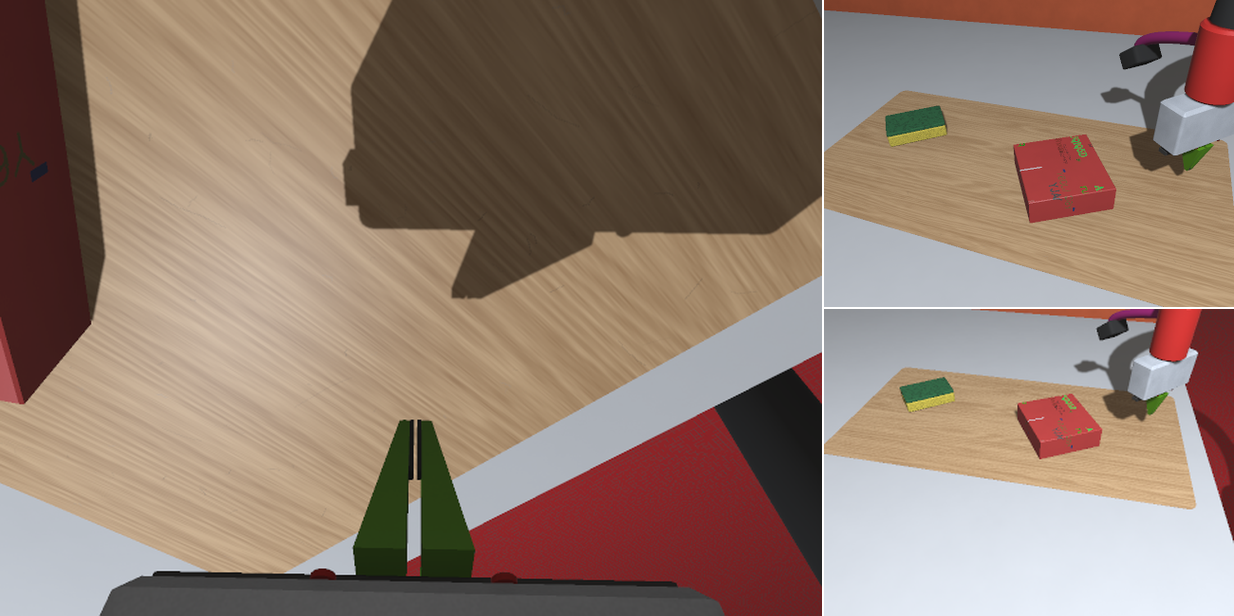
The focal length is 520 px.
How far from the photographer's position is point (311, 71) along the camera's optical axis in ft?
0.398

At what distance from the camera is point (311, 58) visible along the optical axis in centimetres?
12.0

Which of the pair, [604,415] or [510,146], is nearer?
[510,146]

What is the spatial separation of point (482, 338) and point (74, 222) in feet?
0.408

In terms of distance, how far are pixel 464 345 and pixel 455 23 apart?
0.310 feet

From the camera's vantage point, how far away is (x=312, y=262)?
0.153 metres

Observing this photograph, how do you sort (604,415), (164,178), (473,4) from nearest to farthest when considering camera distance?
1. (473,4)
2. (164,178)
3. (604,415)

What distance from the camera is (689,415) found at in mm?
189

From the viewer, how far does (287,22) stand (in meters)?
0.115

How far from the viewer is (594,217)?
14.2 cm

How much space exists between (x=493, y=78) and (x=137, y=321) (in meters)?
0.131

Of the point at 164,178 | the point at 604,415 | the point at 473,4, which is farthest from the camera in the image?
the point at 604,415

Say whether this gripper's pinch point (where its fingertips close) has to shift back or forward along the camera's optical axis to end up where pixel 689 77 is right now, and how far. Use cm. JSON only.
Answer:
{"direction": "back", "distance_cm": 2.6}

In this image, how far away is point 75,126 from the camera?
130 millimetres

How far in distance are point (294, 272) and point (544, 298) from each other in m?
0.076

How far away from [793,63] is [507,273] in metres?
0.082

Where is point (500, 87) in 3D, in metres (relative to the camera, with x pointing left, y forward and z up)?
(-0.021, 0.123, 0.052)

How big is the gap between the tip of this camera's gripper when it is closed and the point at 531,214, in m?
0.067

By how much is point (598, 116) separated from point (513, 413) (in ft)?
0.351

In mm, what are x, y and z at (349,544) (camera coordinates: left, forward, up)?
(29, 247, -113)

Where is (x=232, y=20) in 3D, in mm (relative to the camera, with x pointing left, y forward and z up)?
(40, 115, 64)

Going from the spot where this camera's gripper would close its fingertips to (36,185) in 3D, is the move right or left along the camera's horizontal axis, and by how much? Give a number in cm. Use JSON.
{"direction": "left", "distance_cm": 9.1}

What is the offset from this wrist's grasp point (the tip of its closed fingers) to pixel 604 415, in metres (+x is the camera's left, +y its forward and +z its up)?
(-0.070, 0.043, -0.006)

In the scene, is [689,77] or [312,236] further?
[312,236]

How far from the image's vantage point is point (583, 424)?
0.633ft

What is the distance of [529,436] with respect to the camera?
198 mm
